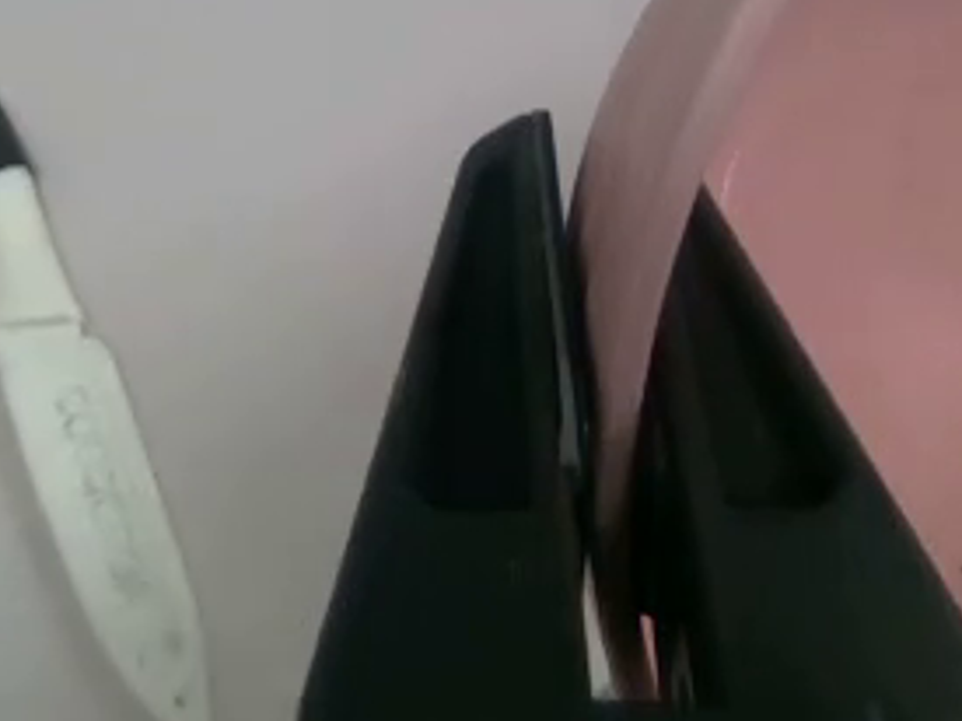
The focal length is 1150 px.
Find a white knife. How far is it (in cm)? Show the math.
Location: (61, 435)
Edge pixels: (4, 408), (116, 369)
Apparent size = √((116 - 4)² + (408 - 369)²) = 119 px
Physical size ≈ 2.8 cm
Depth = focal length · physical size / apparent size = 1150 · 2.8 / 119 = 27.1 cm
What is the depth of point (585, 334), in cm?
9.1
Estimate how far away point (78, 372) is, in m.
0.291
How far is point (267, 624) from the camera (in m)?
0.281
